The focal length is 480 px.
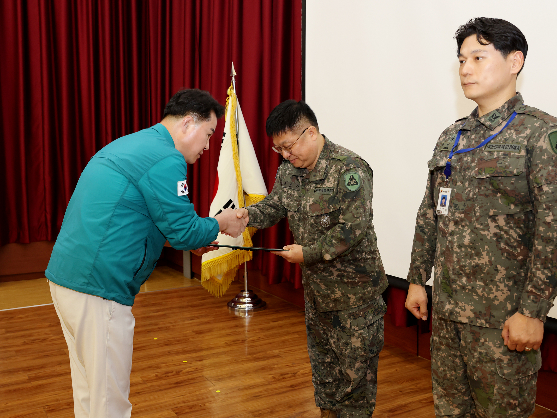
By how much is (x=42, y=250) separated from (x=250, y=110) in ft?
9.20

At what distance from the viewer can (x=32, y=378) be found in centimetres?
265

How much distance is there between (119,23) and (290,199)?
420 centimetres

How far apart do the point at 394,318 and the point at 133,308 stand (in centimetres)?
211

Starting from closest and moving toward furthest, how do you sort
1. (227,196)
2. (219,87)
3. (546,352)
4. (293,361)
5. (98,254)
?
1. (98,254)
2. (546,352)
3. (293,361)
4. (227,196)
5. (219,87)

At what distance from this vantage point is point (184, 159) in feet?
5.60

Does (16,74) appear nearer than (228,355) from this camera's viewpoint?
No

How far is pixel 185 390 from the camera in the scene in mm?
2539

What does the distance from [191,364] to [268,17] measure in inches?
107

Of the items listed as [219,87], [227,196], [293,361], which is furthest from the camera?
[219,87]

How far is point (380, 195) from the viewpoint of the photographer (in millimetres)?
2986

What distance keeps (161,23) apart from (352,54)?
2.99 metres

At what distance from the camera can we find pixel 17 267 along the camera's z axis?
16.3ft

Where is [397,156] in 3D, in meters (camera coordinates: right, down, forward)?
(0.70, -0.31, 2.83)

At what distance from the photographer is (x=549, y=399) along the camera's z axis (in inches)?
92.6

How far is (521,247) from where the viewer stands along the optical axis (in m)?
1.34

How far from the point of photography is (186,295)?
173 inches

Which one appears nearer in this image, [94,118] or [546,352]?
[546,352]

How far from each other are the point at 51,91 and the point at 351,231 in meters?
4.36

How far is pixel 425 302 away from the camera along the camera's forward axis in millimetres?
1622

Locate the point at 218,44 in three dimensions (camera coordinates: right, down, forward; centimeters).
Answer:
(-55, -152, 442)

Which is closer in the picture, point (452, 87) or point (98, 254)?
point (98, 254)

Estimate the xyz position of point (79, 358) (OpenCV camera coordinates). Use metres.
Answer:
(-0.68, 0.51, 1.64)
